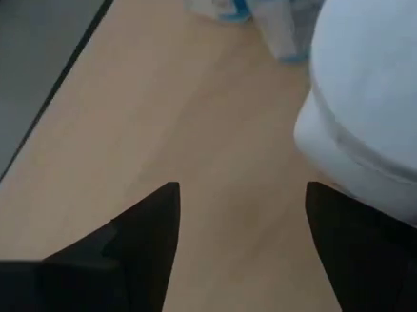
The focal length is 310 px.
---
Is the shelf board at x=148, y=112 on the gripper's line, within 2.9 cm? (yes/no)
No
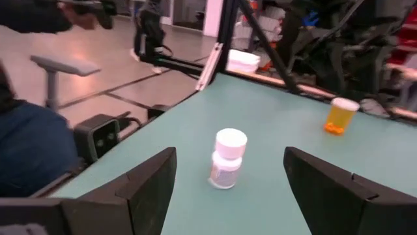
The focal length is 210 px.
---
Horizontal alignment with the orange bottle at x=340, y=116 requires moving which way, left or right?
Right
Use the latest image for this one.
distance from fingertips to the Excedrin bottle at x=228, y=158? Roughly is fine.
13 cm
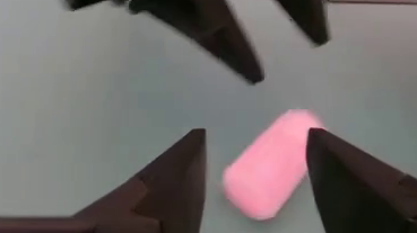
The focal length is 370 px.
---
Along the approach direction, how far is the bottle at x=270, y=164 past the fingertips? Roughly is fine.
6 cm
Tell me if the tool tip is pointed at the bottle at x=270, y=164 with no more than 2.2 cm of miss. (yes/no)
No
